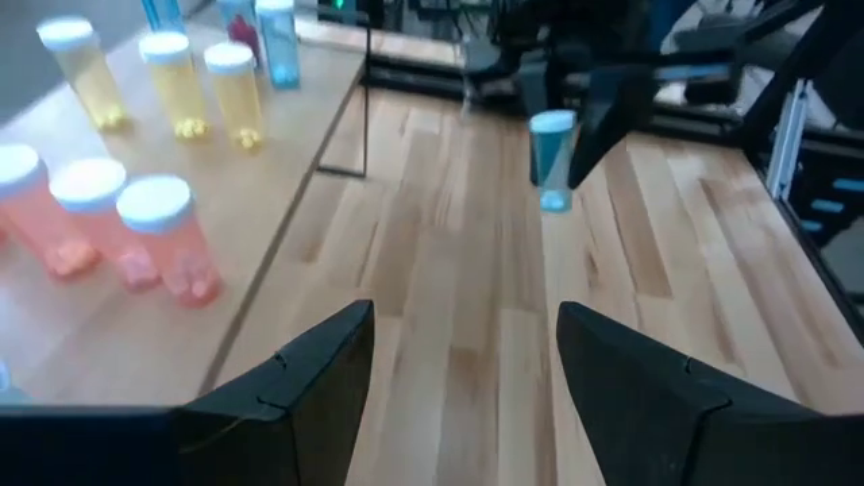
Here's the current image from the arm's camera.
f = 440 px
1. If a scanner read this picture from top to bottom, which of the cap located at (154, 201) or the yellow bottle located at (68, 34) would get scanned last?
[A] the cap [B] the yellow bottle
A
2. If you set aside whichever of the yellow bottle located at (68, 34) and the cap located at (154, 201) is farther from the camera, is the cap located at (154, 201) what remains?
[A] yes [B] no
A
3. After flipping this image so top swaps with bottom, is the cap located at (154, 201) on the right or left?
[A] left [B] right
A
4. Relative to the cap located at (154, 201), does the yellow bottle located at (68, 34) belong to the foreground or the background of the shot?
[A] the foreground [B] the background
B
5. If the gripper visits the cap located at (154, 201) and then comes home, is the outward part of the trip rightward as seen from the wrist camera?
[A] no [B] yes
A
